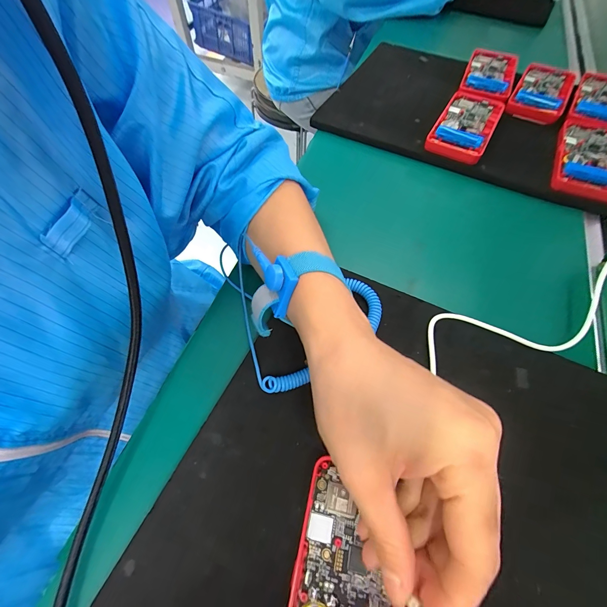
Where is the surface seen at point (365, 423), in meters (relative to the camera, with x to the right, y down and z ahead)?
(0.025, 0.049, 0.125)

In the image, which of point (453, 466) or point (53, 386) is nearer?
point (453, 466)

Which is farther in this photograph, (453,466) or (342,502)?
(342,502)

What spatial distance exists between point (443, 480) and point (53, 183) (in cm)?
21.3

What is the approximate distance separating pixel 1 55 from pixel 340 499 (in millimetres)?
256

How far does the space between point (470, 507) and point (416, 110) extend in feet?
1.443

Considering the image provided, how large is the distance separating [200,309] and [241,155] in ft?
0.709

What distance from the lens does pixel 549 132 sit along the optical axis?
0.368 meters

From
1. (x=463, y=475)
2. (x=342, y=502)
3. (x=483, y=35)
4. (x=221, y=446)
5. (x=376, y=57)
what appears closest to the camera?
(x=463, y=475)

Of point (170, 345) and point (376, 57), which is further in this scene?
point (376, 57)

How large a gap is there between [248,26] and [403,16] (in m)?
1.347

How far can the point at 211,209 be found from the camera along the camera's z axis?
0.817 ft

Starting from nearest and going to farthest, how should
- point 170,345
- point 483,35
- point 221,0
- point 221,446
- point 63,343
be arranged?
point 63,343 < point 221,446 < point 170,345 < point 483,35 < point 221,0

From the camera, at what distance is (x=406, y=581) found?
0.124 m

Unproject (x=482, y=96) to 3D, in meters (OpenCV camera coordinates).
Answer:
(0.227, -0.263, 0.387)

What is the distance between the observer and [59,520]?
0.235 meters

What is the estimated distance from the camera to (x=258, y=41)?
4.818 feet

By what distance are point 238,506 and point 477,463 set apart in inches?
5.63

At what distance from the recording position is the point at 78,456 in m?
0.241

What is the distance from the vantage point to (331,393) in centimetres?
13.7

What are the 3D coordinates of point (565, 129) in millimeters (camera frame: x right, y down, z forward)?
(301, -200, 351)

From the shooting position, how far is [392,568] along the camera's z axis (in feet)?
0.414

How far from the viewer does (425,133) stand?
1.180 ft
